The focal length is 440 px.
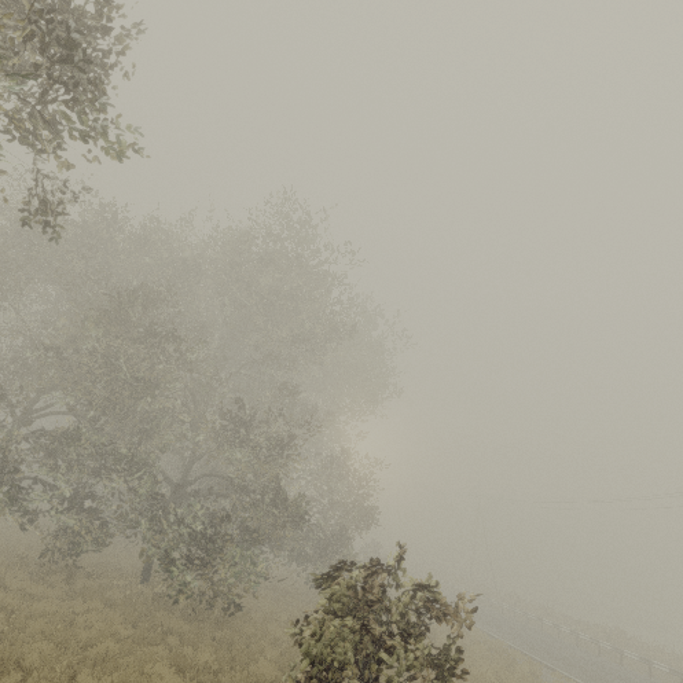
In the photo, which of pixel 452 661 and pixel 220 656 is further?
pixel 220 656

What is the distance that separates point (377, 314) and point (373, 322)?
1.26 m

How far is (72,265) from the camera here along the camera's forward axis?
1655 centimetres

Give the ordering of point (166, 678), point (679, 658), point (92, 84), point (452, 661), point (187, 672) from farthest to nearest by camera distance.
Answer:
point (679, 658) → point (187, 672) → point (166, 678) → point (452, 661) → point (92, 84)

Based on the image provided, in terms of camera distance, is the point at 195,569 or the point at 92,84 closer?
the point at 92,84

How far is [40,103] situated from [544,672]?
2569 centimetres

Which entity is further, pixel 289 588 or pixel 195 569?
pixel 289 588

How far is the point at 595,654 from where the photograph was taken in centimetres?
2689

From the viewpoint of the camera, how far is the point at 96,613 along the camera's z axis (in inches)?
474

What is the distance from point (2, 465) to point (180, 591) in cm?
664

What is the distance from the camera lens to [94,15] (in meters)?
5.34

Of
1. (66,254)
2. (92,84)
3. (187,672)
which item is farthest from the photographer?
(66,254)

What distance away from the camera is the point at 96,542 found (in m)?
16.0

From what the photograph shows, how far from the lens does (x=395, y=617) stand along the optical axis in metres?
8.43

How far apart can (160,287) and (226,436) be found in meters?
5.96

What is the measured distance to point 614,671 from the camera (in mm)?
21997

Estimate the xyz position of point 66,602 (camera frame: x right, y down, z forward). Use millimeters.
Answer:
(-8073, 7661, 12633)

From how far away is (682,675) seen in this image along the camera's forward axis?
21817 mm

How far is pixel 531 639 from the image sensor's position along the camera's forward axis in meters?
26.0
